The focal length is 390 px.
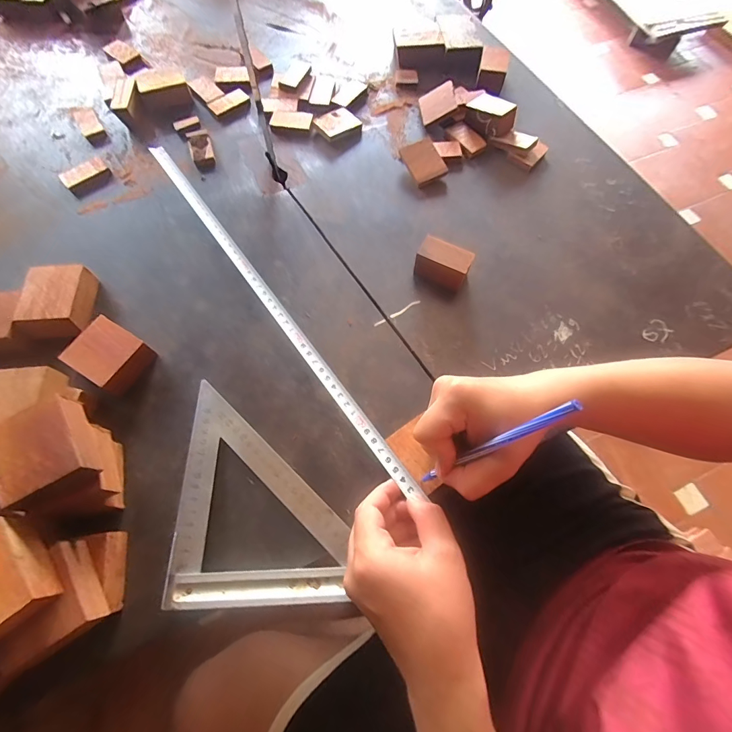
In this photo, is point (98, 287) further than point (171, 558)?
Yes

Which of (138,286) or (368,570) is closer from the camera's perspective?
(368,570)

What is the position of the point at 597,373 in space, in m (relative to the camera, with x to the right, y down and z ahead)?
(0.184, 0.006, 0.306)

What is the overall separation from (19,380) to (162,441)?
12.2 cm

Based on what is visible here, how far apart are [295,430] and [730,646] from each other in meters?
0.341

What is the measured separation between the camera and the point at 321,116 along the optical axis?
0.525m

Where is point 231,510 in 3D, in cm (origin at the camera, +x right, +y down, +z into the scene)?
(-11.5, 12.5, 33.2)

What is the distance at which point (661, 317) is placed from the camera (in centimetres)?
41.3

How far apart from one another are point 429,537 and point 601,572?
0.798 ft

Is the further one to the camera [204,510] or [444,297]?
[444,297]

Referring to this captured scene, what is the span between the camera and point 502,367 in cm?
39.1

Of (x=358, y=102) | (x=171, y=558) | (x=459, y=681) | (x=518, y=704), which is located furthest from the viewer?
(x=358, y=102)

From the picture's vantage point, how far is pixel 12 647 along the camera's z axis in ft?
0.812

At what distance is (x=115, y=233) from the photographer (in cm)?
44.9

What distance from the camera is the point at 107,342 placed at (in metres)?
0.370

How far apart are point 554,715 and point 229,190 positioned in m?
0.628

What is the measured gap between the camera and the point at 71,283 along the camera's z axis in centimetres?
39.5

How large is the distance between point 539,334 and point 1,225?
2.078 ft

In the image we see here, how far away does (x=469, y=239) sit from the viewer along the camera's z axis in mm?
453

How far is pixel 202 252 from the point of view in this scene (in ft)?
1.448

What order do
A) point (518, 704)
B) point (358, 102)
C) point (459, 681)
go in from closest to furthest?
point (459, 681)
point (518, 704)
point (358, 102)

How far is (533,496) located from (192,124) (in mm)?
648

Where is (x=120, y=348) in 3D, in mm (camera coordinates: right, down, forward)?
(-233, -17, 367)
